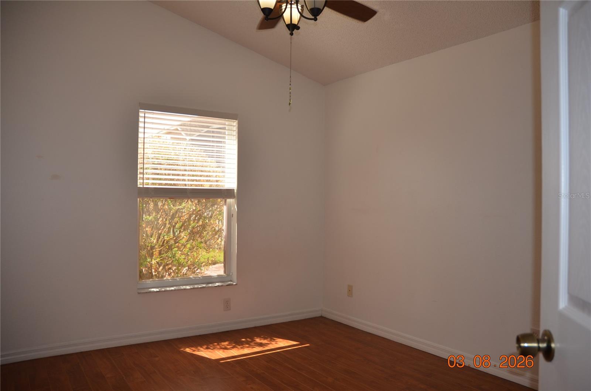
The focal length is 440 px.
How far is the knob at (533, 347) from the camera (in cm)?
94.3
